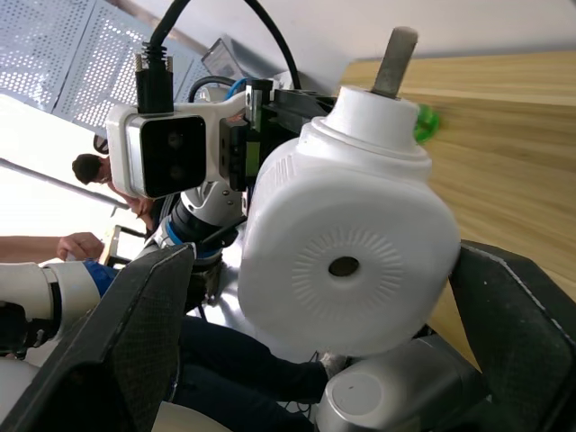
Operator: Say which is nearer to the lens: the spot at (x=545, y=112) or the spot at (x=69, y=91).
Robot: The spot at (x=545, y=112).
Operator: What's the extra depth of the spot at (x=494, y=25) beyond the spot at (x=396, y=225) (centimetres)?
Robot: Roughly 30.1 cm.
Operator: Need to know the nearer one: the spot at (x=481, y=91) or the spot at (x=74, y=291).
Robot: The spot at (x=74, y=291).
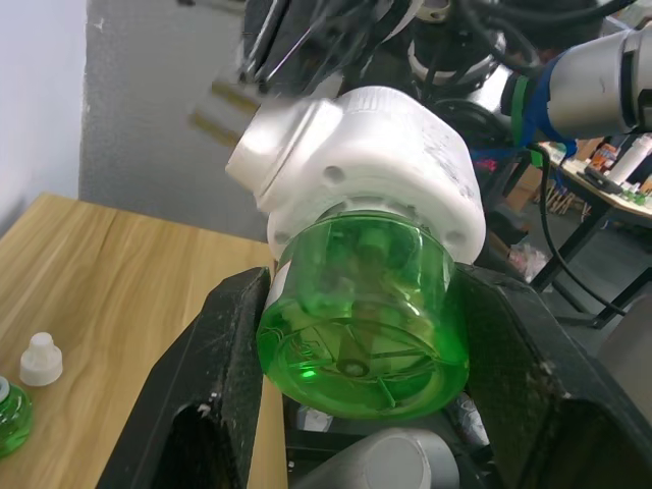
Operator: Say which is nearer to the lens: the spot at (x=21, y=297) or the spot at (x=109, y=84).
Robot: The spot at (x=21, y=297).
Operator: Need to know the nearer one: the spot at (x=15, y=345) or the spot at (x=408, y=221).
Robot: The spot at (x=408, y=221).
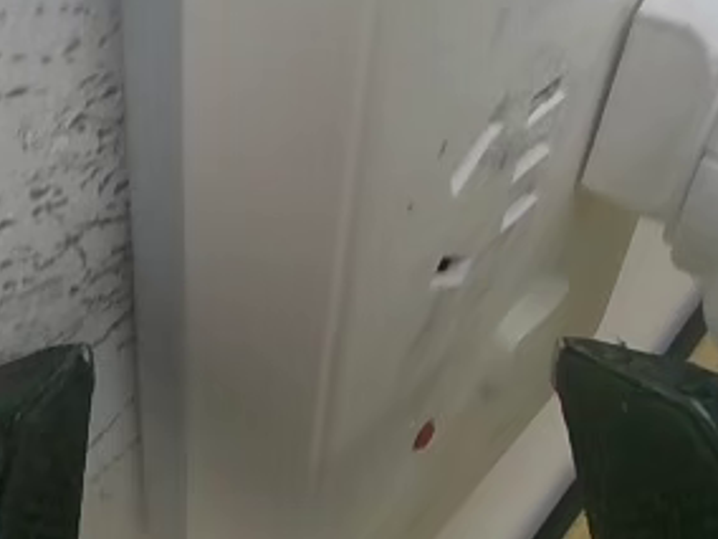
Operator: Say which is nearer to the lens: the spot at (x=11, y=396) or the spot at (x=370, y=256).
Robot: The spot at (x=11, y=396).
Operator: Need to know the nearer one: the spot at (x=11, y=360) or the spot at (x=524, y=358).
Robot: The spot at (x=11, y=360).
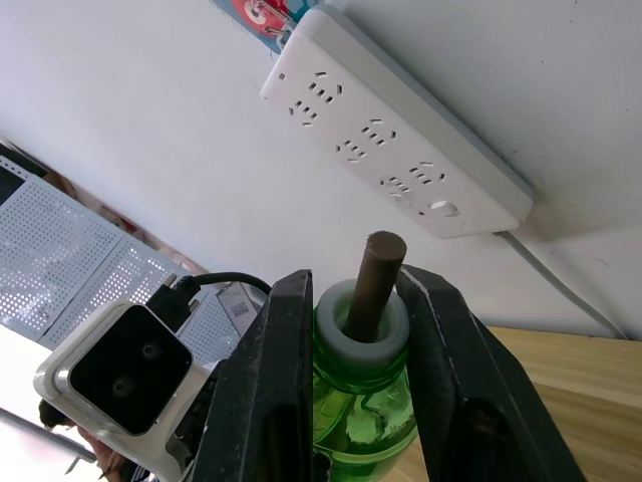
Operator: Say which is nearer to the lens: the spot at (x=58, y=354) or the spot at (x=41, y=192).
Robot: The spot at (x=58, y=354).
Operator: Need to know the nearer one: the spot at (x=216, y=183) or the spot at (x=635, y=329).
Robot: The spot at (x=635, y=329).
